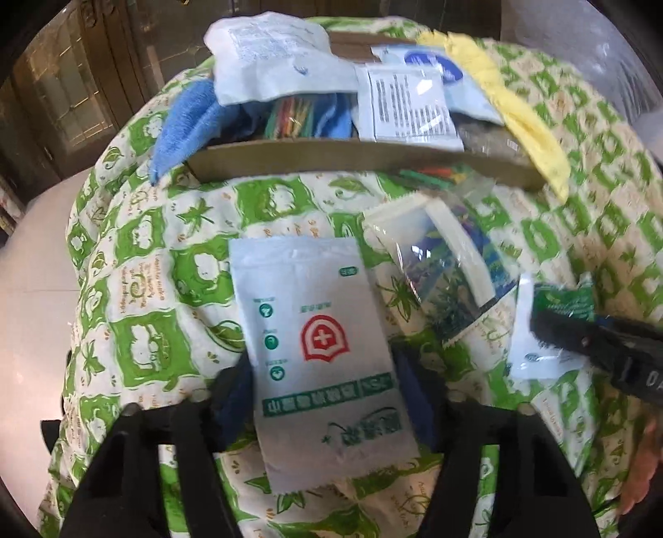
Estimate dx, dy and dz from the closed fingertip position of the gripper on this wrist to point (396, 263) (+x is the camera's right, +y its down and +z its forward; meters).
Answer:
(0.037, -0.043, 0.004)

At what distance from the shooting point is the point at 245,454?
0.09 m

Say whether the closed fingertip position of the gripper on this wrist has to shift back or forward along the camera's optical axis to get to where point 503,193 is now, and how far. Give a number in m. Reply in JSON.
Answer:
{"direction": "forward", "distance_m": 0.035}

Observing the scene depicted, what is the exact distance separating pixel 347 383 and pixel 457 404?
48mm

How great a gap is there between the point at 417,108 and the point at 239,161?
0.401 feet

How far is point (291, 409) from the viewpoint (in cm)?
9.6

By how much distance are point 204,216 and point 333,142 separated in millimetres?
86

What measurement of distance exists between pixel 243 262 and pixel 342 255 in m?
0.05

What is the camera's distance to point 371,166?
6.04 inches

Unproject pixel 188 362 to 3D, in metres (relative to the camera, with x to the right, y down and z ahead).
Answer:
(-0.062, 0.037, 0.097)

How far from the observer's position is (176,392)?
0.09 m

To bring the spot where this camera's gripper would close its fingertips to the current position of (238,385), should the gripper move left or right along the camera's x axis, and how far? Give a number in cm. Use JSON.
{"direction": "left", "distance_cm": 3.2}

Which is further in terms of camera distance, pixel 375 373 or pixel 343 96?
pixel 343 96

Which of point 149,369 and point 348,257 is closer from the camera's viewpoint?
point 149,369

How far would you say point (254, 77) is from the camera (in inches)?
4.60

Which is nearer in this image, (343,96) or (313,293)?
(313,293)

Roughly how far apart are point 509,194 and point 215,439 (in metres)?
0.25

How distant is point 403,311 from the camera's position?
125 millimetres

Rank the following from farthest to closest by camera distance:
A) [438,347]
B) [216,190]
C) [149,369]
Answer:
[216,190] → [438,347] → [149,369]

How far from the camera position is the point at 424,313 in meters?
0.12

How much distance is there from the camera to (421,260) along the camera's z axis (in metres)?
0.13

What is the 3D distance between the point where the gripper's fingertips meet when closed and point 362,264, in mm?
46

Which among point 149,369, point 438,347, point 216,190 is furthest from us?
point 216,190

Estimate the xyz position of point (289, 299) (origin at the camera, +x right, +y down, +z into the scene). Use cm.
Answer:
(-1.8, 0.9, 11.7)

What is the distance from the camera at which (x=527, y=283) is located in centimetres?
13.1

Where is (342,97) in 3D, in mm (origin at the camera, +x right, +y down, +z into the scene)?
(10, -132, 151)

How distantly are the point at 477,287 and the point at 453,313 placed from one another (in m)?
0.02
